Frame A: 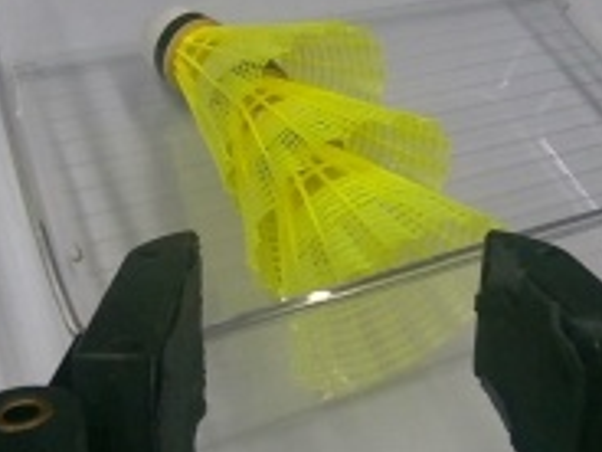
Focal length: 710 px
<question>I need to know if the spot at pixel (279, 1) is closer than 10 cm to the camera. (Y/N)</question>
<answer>N</answer>
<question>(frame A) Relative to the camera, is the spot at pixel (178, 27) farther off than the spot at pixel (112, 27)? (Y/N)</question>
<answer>N</answer>
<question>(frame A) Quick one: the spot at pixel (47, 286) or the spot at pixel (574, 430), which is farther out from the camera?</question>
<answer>the spot at pixel (47, 286)</answer>
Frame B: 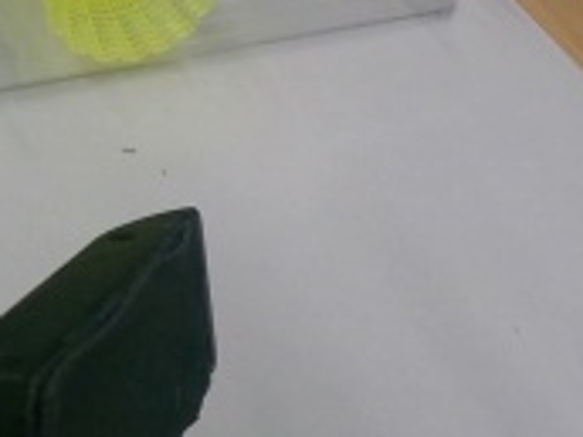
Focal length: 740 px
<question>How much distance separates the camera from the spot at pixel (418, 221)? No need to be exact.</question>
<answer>approximately 29 cm</answer>
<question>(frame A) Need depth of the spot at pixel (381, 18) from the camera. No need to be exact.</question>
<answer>approximately 31 cm</answer>
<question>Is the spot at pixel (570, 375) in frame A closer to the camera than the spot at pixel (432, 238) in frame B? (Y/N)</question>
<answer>Y</answer>
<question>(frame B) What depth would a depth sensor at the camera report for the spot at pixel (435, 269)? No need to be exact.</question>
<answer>approximately 28 cm</answer>
